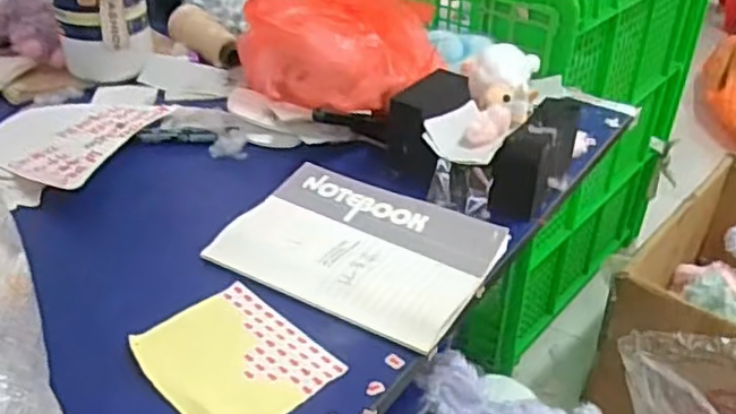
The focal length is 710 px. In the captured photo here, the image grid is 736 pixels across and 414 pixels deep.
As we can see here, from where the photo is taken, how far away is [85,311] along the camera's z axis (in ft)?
1.652

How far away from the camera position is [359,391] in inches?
18.01

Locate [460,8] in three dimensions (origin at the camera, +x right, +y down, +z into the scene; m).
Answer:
(0.118, -0.253, 0.911)

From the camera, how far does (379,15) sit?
2.439ft

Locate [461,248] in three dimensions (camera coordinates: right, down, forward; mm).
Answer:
(74, 33, 561)

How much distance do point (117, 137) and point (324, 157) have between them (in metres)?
0.198

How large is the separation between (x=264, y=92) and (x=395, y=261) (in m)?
0.304

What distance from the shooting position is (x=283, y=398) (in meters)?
0.451

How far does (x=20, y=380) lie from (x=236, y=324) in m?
0.151

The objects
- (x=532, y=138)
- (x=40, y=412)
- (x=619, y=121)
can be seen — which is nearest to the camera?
(x=40, y=412)

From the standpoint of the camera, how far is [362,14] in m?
0.748

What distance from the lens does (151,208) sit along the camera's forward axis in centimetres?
61.0

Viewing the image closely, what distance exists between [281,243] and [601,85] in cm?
60.6

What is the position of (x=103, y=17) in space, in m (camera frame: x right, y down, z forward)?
(-0.274, -0.197, 0.761)

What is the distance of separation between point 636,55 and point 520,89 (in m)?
0.431

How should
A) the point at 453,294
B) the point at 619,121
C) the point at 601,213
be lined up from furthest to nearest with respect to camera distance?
the point at 601,213, the point at 619,121, the point at 453,294

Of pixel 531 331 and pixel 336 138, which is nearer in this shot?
pixel 336 138

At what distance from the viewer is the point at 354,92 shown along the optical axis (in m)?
0.724

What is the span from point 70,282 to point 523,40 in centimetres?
58.8

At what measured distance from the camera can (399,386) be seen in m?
0.468

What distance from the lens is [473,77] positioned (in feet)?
2.560

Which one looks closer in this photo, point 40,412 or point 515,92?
point 40,412

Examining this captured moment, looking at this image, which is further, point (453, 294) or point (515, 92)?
point (515, 92)
